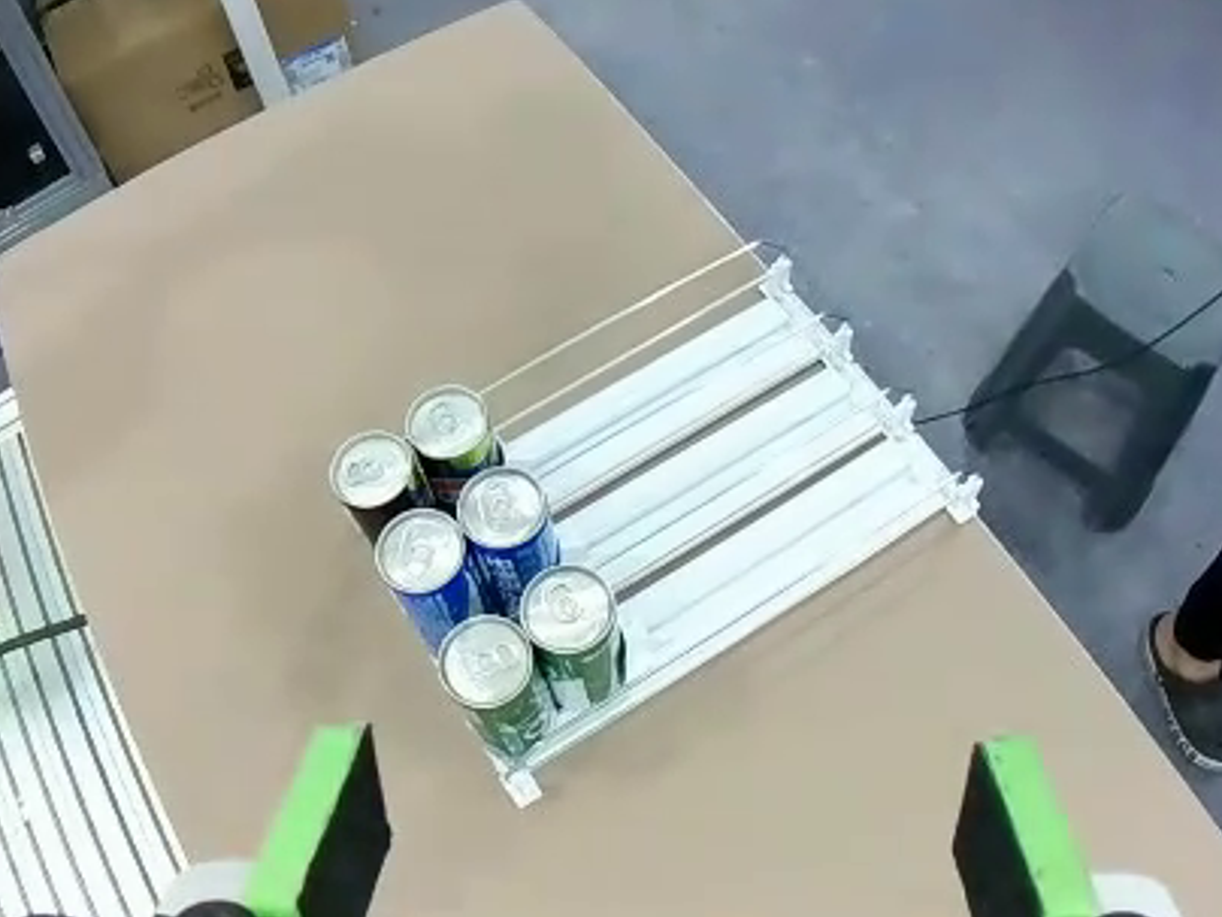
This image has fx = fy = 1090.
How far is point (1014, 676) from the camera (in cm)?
70.4
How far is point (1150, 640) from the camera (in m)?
1.590
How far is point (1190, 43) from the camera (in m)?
2.249
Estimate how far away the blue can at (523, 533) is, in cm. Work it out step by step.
Real size ≈ 4.8 cm
Edge pixels: (473, 552), (552, 523)
Size in the image = sqrt((552 - 473)^2 + (552 - 523)^2) = 84 px
Depth = focal length * real size / size in the image = 1090 * 4.8 / 84 = 62.3 cm
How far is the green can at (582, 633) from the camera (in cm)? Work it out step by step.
Real size ≈ 4.9 cm
Edge pixels: (533, 650), (619, 622)
Size in the image = sqrt((619 - 533)^2 + (650 - 622)^2) = 90 px
Depth = focal length * real size / size in the image = 1090 * 4.9 / 90 = 59.3 cm
